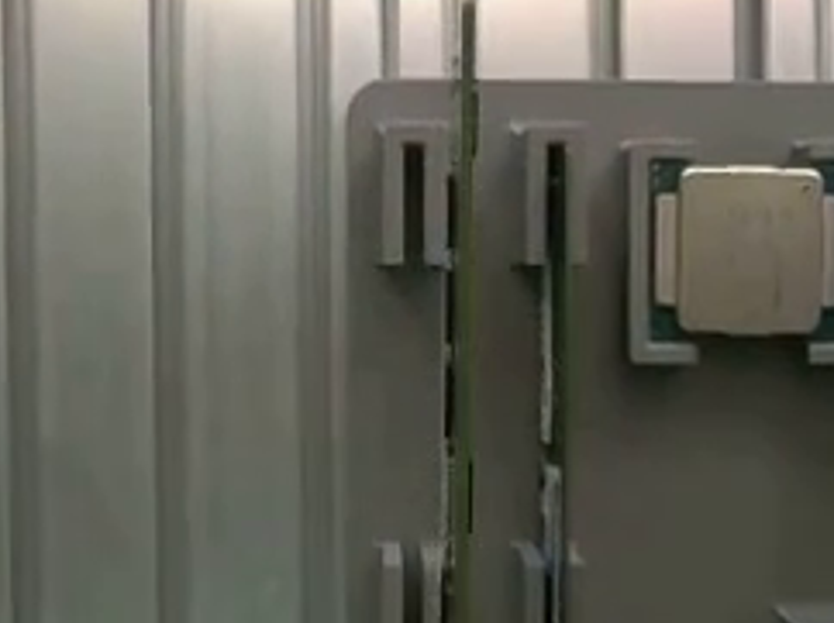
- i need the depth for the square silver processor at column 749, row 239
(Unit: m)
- 0.351 m
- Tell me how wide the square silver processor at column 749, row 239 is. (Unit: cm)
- 4.1 cm
